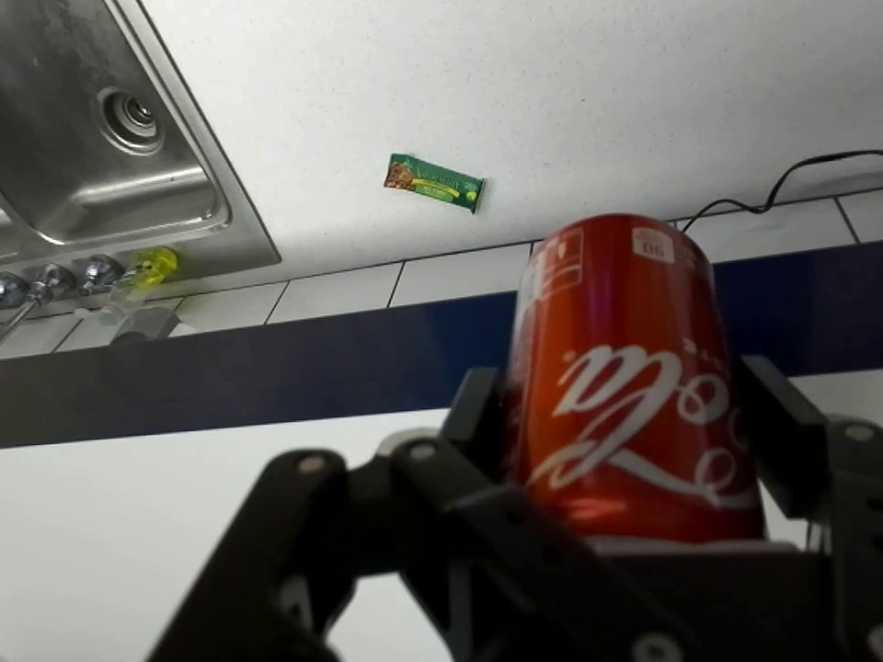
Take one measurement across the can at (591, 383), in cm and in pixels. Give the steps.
Physical span ≈ 5.1 cm
Edges: (507, 389), (733, 374)
Span in pixels = √((733 - 507)² + (389 - 374)²) = 226 px
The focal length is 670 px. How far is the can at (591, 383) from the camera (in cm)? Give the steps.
Depth = focal length × physical span / span in pixels = 670 × 5.1 / 226 = 15.1 cm
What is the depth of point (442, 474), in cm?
11.1
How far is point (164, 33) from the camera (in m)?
0.844
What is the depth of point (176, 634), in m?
0.080
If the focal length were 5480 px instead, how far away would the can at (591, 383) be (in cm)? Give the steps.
Depth = focal length × physical span / span in pixels = 5480 × 5.1 / 226 = 123.7 cm
